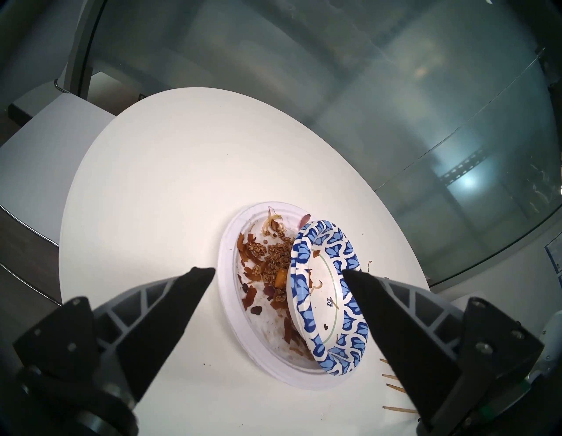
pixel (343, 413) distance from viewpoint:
8.9 inches
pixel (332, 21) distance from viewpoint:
23.1 inches
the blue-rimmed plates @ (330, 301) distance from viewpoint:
12.2 inches
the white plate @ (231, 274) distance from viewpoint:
8.8 inches
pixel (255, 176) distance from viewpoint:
15.1 inches
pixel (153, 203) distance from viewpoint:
9.1 inches
